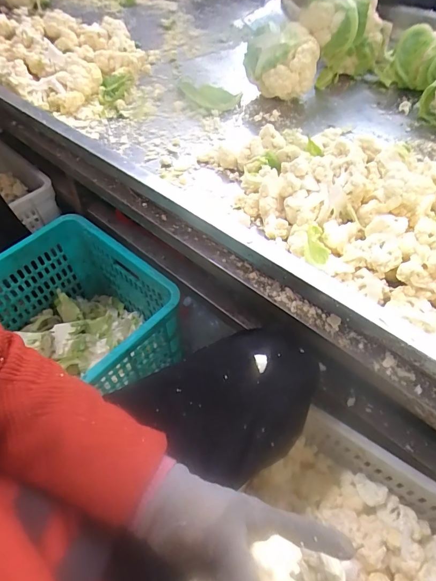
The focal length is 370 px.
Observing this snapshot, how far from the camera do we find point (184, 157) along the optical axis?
2.469ft

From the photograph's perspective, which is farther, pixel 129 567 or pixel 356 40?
pixel 356 40

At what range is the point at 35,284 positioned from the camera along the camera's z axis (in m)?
0.81

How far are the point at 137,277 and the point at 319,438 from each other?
1.492 ft

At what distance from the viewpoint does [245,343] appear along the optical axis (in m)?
0.46

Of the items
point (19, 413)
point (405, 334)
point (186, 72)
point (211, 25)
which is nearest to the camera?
point (19, 413)

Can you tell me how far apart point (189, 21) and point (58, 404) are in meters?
1.25

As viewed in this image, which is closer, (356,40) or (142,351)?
(142,351)

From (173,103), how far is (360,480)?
34.61 inches

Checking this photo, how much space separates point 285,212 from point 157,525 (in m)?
0.47

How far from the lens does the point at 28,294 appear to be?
2.639 ft

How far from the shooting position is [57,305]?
2.833ft

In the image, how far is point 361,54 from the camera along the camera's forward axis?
0.84 meters

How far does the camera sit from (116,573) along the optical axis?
0.957 ft

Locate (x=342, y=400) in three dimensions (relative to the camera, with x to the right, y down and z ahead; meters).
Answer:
(0.201, 0.177, 0.591)

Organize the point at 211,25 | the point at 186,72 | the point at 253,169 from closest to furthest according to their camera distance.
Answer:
the point at 253,169 < the point at 186,72 < the point at 211,25

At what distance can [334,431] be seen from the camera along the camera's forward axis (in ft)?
1.77

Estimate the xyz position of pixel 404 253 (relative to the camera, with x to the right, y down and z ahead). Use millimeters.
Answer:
(257, -51, 504)

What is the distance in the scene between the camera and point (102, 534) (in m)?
0.29

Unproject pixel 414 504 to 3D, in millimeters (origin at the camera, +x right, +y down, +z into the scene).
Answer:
(284, 310, 528)

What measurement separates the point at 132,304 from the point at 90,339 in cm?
13.4

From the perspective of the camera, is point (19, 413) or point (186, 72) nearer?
point (19, 413)

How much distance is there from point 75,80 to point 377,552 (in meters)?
1.01
